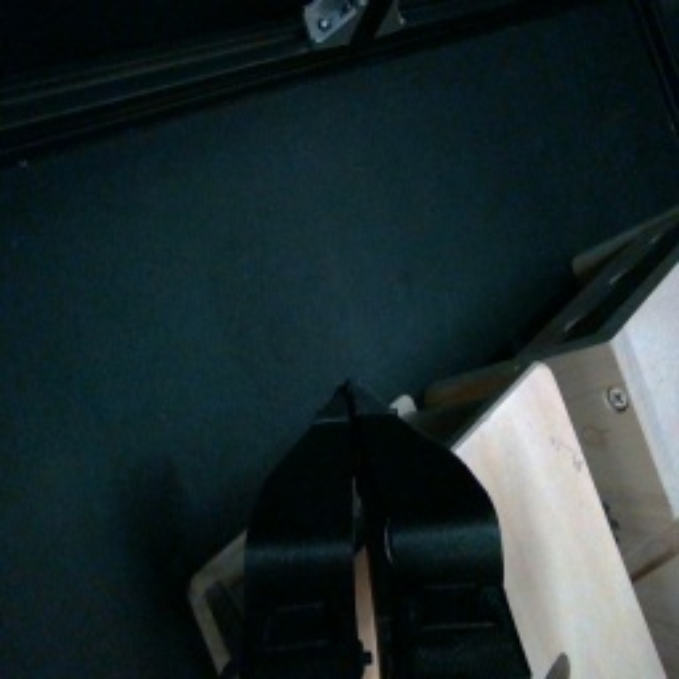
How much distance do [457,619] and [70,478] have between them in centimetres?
17.6

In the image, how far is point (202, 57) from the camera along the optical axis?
8.54 inches

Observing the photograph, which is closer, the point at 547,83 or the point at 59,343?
the point at 59,343

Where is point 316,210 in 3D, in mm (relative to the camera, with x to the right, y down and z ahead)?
(-9, -59, 247)

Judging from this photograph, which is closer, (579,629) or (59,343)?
(579,629)

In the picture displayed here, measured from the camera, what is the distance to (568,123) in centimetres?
36.2

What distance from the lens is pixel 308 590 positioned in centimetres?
7.3

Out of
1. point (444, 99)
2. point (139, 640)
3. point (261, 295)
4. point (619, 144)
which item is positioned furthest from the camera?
point (619, 144)

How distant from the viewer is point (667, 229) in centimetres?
26.0

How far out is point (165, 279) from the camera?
0.678 feet

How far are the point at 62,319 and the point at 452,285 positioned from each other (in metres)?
0.228

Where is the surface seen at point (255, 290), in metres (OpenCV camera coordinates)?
(-0.042, -0.021, 0.225)

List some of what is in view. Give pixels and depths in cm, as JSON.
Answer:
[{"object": "small screw", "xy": [616, 399], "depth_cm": 16.5}]

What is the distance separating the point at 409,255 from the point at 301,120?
93 millimetres

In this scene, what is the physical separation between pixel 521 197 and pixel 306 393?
0.217 metres

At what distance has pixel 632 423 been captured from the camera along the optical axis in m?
0.163

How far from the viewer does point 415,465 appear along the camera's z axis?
3.52 inches

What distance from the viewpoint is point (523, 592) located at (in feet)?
0.476
